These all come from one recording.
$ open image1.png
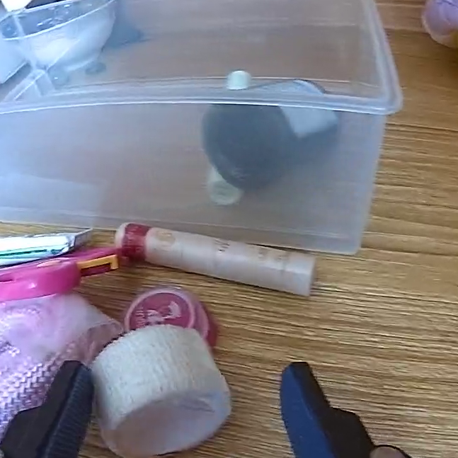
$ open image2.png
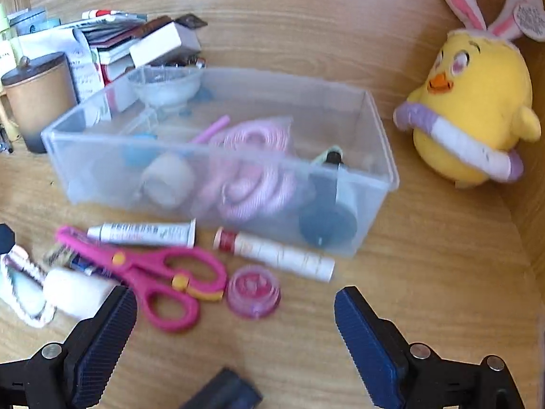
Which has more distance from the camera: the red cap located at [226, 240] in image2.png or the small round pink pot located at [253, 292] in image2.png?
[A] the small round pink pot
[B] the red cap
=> [B] the red cap
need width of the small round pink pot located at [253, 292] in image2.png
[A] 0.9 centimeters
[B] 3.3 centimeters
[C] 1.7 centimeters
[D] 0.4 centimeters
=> [B] 3.3 centimeters
